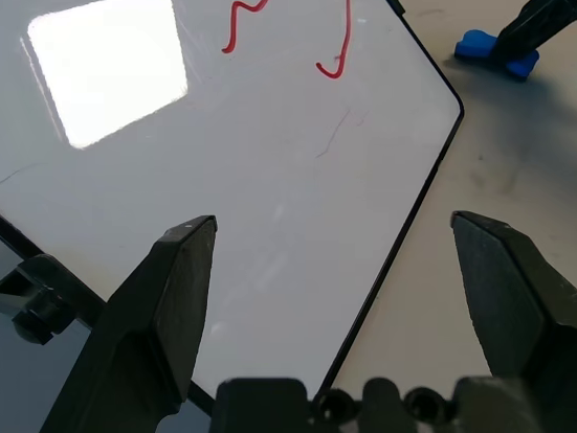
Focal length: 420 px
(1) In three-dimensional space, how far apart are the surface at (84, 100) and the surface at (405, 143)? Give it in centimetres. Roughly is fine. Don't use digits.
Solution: Nineteen centimetres
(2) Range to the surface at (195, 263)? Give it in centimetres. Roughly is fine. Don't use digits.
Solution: Ten centimetres
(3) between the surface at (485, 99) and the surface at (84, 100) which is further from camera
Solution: The surface at (485, 99)
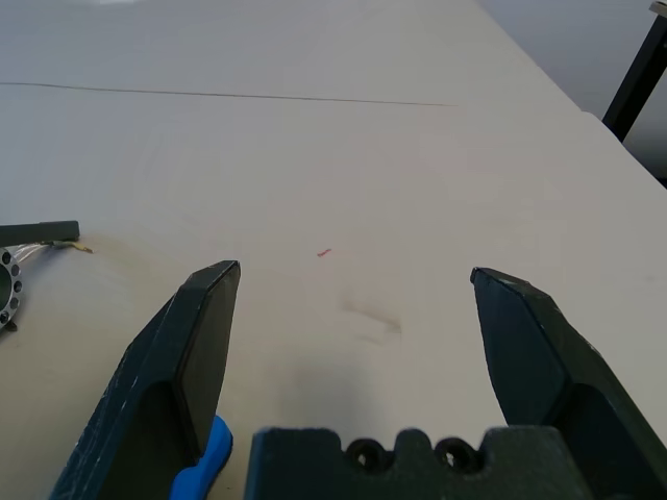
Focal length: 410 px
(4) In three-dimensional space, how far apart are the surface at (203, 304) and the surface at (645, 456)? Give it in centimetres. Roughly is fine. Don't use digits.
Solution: Nine centimetres
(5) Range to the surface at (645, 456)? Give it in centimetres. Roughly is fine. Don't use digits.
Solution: Six centimetres
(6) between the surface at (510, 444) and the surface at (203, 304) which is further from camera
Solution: The surface at (203, 304)
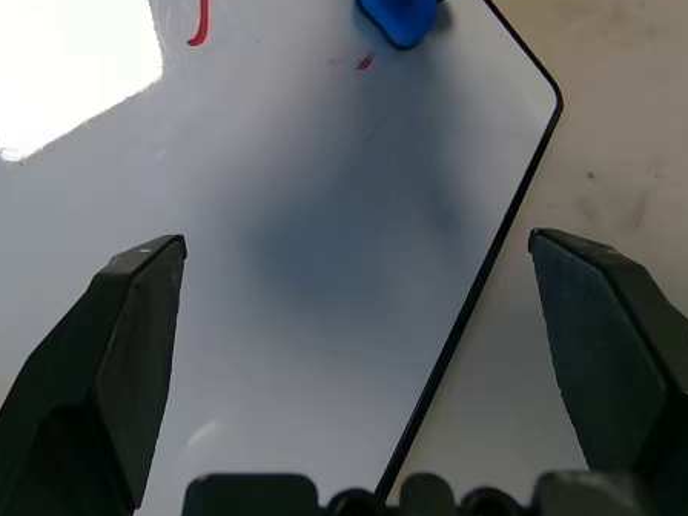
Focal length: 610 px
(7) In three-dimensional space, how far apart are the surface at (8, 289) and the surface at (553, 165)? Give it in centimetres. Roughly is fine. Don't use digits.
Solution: Twenty-four centimetres
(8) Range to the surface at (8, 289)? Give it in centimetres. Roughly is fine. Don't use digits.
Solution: Fifteen centimetres
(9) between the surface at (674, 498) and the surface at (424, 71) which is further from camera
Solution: The surface at (424, 71)
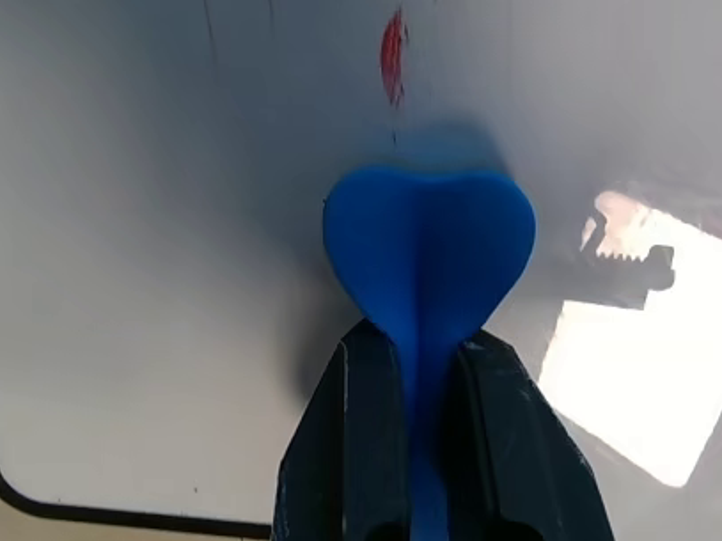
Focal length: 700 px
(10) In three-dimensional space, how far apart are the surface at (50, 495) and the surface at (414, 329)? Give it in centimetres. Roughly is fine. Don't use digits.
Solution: Eleven centimetres
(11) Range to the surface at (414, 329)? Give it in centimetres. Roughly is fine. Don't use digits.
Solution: Eleven centimetres
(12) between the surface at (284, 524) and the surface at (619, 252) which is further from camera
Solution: The surface at (619, 252)
